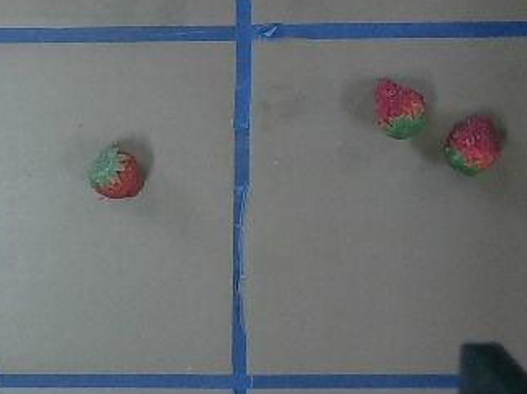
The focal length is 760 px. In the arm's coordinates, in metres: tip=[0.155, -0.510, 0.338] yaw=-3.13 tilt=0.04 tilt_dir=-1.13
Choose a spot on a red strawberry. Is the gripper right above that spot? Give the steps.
Red strawberry: pixel (117, 178)
Where the gripper would land: (198, 145)
Gap right in the image ≈ -0.051 m
Gap up in the image ≈ -0.016 m
Image right, in the arm's axes = (cos(yaw), sin(yaw)) = (cos(-3.13), sin(-3.13)) = (-1.000, -0.012)
Image up, in the arm's axes = (-sin(yaw), cos(yaw)) = (0.012, -1.000)
Move = gap right · image right + gap up · image up = -0.051 · (-1.000, -0.012) + (-0.016) · (0.012, -1.000) = (0.051, 0.017) m
Goal = tip + move = (0.155, -0.510) + (0.051, 0.017) = (0.206, -0.493) m
Length of the move = √(0.051² + 0.017²) = 0.054 m
Lined up (within 0.02 m)? 0.054 ≥ 0.02, so no
